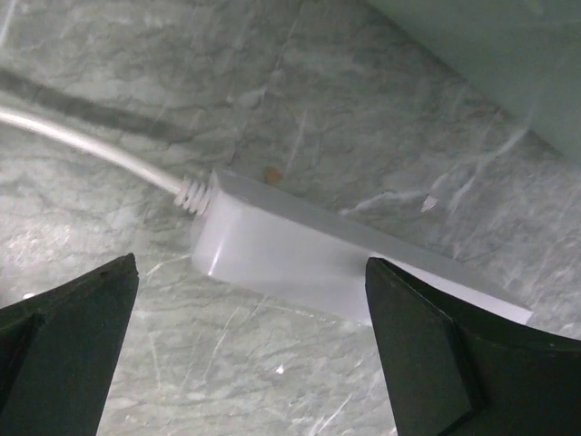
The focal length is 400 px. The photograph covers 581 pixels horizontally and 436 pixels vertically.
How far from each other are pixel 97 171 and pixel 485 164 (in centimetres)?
19.2

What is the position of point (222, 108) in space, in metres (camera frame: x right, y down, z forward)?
(-0.030, -0.048, 0.169)

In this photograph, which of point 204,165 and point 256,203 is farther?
point 204,165

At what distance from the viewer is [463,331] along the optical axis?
7.9 centimetres

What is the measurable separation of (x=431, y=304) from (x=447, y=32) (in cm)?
9.8

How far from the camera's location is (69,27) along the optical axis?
0.475 ft

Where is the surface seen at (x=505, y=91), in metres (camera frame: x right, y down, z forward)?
(0.088, -0.052, 0.166)

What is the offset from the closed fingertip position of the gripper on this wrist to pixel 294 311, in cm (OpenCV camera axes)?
(1.7, 3.2, 6.4)

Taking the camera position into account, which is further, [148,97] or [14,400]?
[148,97]

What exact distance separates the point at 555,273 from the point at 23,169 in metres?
0.30

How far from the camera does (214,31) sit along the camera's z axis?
15.8 cm

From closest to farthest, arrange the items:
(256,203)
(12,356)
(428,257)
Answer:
(12,356) < (256,203) < (428,257)

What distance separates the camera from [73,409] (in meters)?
0.10

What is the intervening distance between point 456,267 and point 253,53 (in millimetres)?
144

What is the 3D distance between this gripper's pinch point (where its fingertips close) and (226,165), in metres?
0.05

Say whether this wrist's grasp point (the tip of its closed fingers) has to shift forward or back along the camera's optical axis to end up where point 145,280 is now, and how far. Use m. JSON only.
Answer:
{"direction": "forward", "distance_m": 0.037}

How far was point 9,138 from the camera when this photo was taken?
0.15m

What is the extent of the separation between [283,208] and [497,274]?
0.518 ft

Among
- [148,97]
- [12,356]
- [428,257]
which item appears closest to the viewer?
[12,356]

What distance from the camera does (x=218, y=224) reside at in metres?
0.13

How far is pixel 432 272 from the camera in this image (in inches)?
6.42

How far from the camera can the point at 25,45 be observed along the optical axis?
0.469ft

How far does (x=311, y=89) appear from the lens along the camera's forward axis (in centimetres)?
17.7

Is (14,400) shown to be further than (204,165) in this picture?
No

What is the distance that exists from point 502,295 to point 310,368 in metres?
0.11

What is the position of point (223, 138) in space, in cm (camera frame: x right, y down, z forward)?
(-3.0, -3.5, 17.4)

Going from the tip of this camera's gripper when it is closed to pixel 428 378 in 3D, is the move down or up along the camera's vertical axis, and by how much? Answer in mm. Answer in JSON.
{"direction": "down", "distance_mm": 19}
